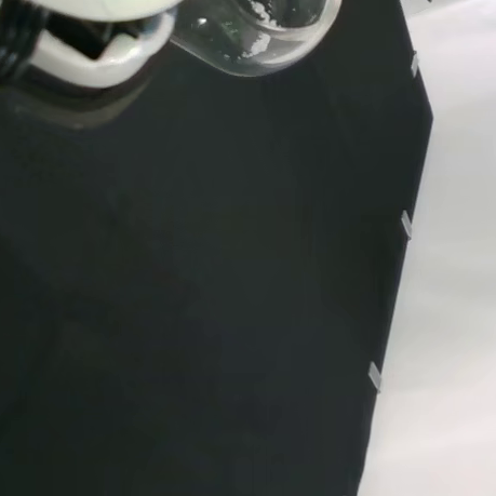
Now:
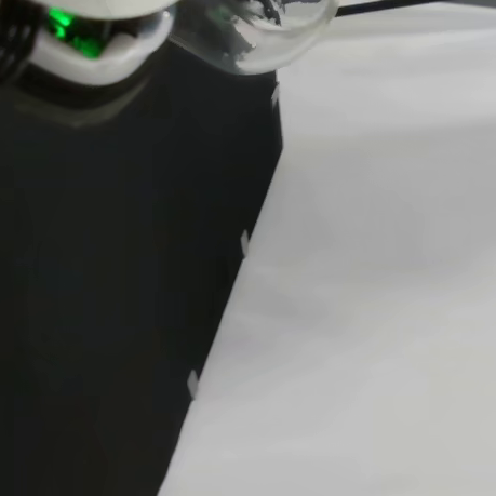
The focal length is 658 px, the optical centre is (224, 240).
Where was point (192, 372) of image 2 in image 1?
[372, 364]
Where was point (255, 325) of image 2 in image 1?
[433, 307]
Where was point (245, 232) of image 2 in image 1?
[405, 213]
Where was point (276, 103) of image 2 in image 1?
[416, 72]
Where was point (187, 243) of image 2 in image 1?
[343, 232]
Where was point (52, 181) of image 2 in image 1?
[193, 191]
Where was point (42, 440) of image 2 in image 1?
[228, 444]
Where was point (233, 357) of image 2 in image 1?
[414, 343]
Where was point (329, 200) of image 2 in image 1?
[494, 161]
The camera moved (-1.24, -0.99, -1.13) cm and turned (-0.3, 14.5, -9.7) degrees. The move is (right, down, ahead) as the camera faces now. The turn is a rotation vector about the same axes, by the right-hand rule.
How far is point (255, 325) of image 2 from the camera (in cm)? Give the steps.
Same point in image 1: (433, 307)
Lens distortion: small
Without the rotation = (433, 307) rotated by (0.3, -14.5, 9.7) degrees = (247, 320)
Shift in x = 247 - 255 = -8 px, too small to triangulate
Depth by eye ≈ 89.9 cm
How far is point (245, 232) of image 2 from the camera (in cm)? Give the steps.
Same point in image 1: (405, 213)
Lens distortion: small
Without the rotation = (405, 213) rotated by (0.3, -14.5, 9.7) degrees = (237, 227)
Shift in x = 237 - 245 = -8 px, too small to triangulate
Depth by eye ≈ 99.8 cm
